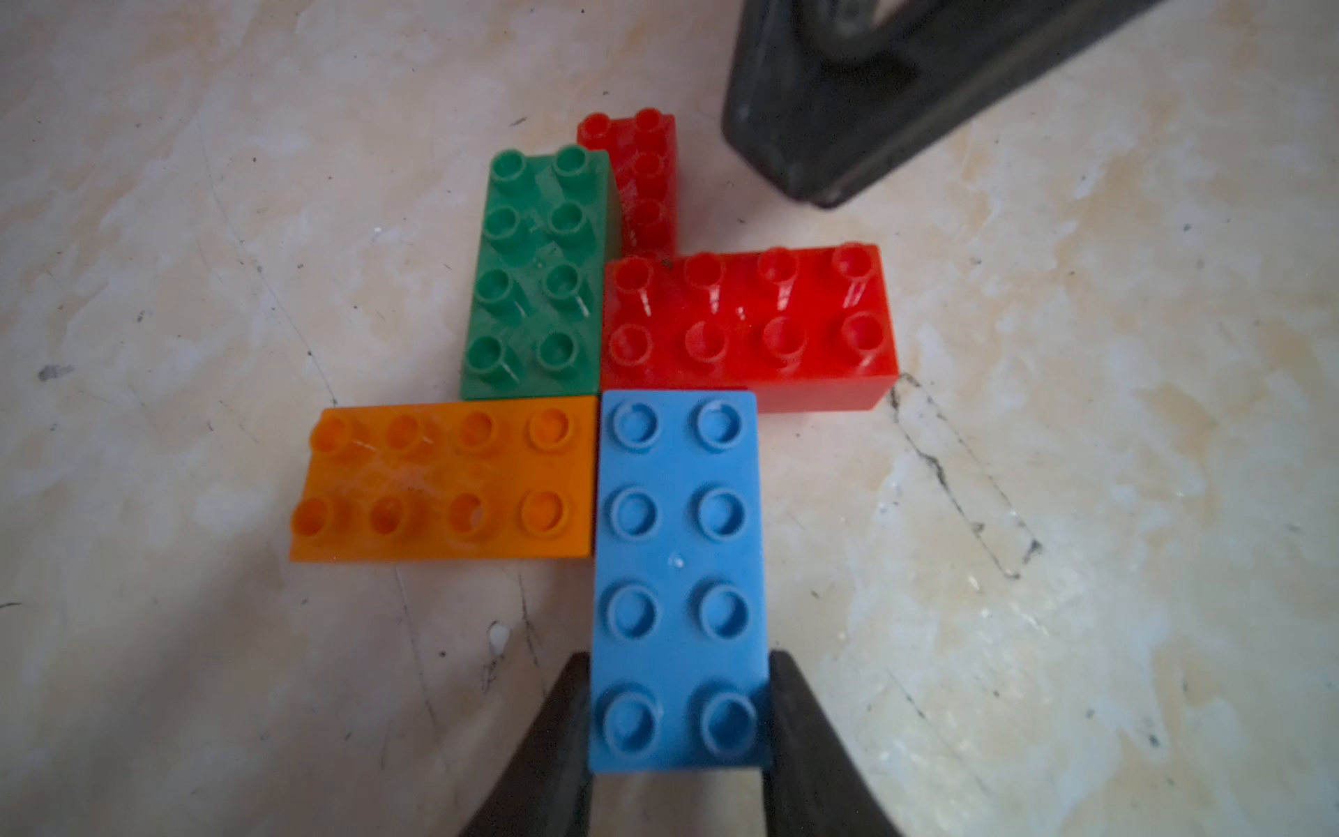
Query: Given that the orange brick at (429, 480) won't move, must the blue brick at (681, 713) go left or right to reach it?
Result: left
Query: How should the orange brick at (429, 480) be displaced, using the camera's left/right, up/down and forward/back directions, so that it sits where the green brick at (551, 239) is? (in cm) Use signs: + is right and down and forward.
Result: [2.0, -5.1, 1.6]
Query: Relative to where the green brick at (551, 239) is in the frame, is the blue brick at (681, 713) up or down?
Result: down
